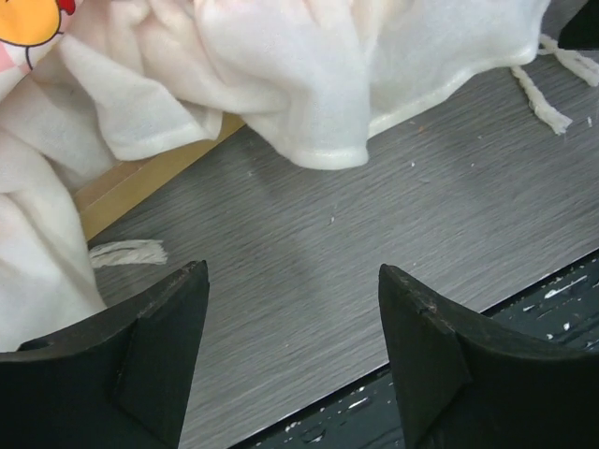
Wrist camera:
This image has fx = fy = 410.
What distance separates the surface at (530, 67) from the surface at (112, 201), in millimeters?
around 335 millimeters
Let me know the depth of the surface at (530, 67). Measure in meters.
around 0.333 meters
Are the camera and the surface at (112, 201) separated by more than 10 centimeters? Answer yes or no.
yes
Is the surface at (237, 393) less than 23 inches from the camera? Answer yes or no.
yes
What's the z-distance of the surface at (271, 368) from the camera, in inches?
around 11.7 inches
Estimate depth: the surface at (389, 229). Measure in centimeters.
around 31.3 centimeters
